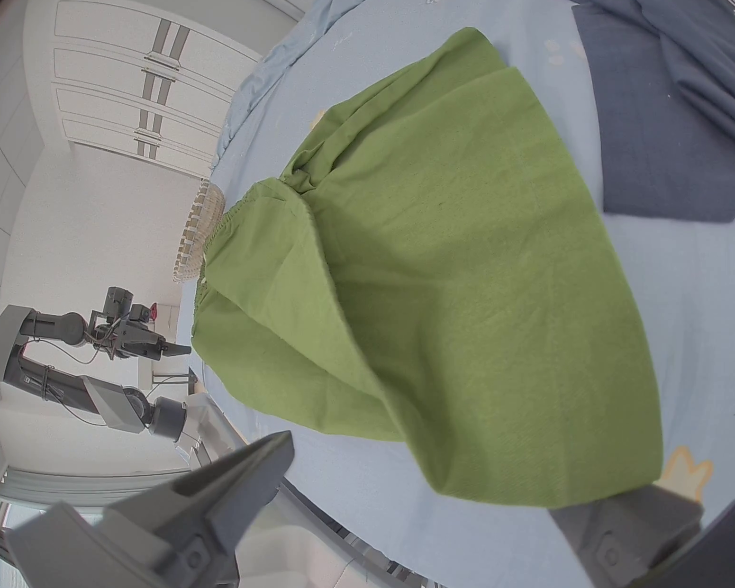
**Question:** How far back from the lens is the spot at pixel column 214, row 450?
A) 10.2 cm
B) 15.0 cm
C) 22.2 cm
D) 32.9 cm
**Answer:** D

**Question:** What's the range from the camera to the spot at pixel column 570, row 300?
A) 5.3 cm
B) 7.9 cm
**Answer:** B

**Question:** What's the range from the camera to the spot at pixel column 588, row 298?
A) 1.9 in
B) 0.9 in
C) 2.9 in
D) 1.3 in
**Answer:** C

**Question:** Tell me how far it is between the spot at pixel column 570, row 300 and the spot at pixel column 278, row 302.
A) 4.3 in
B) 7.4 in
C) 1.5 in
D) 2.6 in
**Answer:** B

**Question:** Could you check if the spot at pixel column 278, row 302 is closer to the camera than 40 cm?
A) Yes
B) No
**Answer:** A

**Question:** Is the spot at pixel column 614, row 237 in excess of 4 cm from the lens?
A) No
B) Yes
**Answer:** B

